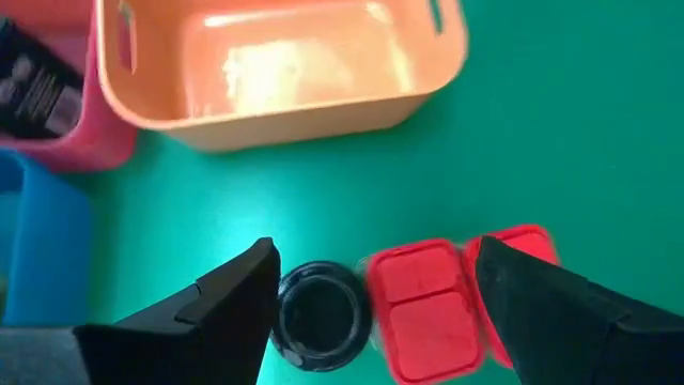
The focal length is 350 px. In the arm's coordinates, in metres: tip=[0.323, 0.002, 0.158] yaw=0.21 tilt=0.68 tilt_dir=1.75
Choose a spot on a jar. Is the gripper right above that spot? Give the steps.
Jar: at (320, 316)
Spot straight below the gripper: (363, 279)
Error right in the image ≈ -0.020 m
Error up in the image ≈ -0.017 m
Image right, in the arm's axes = (cos(yaw), sin(yaw)) = (cos(0.21), sin(0.21)) = (0.978, 0.208)
Image up, in the arm's axes = (-sin(yaw), cos(yaw)) = (-0.208, 0.978)
Move = error right · image right + error up · image up = -0.020 · (0.978, 0.208) + (-0.017) · (-0.208, 0.978) = (-0.016, -0.021) m
Target = tip + move = (0.323, 0.002) + (-0.016, -0.021) = (0.307, -0.019) m
Length of the move = √((-0.016)² + (-0.021)²) = 0.026 m
Lined up (within 0.02 m)? 0.026 ≥ 0.02, so no
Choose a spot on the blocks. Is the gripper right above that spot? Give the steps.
Blocks: at (423, 309)
Spot straight below the gripper: (363, 279)
Error right in the image ≈ 0.030 m
Error up in the image ≈ -0.014 m
Image right, in the arm's axes = (cos(yaw), sin(yaw)) = (cos(0.21), sin(0.21)) = (0.978, 0.208)
Image up, in the arm's axes = (-sin(yaw), cos(yaw)) = (-0.208, 0.978)
Move = error right · image right + error up · image up = 0.030 · (0.978, 0.208) + (-0.014) · (-0.208, 0.978) = (0.032, -0.007) m
Target = tip + move = (0.323, 0.002) + (0.032, -0.007) = (0.355, -0.005) m
Length of the move = √(0.032² + (-0.007)²) = 0.033 m
Lined up (within 0.02 m)? 0.033 ≥ 0.02, so no
